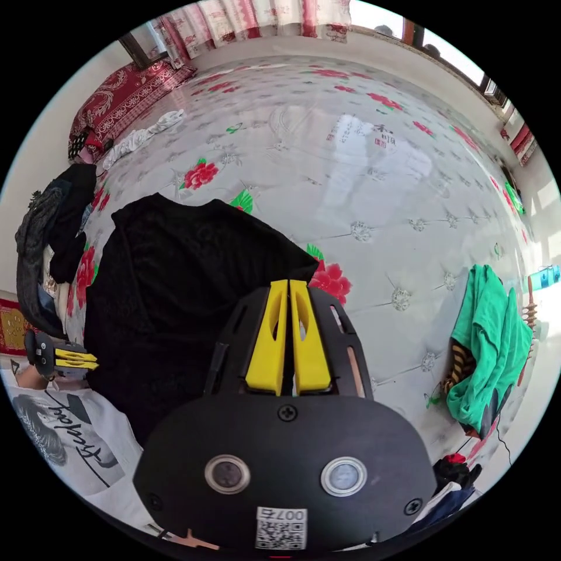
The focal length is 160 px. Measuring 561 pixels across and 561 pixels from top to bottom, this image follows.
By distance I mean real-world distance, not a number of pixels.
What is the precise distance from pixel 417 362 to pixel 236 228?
332 mm

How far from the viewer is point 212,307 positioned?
0.208 m

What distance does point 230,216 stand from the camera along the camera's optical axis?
21.9 cm

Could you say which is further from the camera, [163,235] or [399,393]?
[163,235]

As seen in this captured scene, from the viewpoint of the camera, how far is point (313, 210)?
0.719 feet

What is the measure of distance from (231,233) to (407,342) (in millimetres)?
295

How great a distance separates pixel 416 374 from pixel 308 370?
239mm

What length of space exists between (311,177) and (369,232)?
127mm

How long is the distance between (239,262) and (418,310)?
26.6 cm

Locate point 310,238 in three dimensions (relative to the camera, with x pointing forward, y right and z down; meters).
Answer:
(0.214, 0.039, -0.067)

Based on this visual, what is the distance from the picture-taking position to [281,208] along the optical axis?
0.223m

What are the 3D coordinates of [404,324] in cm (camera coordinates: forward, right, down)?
(18.6, 17.1, 5.2)

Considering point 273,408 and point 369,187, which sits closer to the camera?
point 273,408

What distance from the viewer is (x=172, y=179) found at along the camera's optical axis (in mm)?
258

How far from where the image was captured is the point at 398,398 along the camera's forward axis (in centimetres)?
17.0

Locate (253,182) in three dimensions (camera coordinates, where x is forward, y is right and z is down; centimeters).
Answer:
(23.5, -4.7, -17.4)

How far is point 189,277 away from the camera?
0.217 metres

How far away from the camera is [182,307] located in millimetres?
211

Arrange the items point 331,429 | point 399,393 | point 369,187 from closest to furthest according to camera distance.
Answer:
point 331,429
point 399,393
point 369,187

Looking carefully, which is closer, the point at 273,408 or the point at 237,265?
the point at 273,408

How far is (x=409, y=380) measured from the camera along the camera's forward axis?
0.564 ft

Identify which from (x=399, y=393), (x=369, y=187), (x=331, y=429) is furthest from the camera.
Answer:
(x=369, y=187)

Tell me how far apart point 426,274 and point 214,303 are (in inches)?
12.48
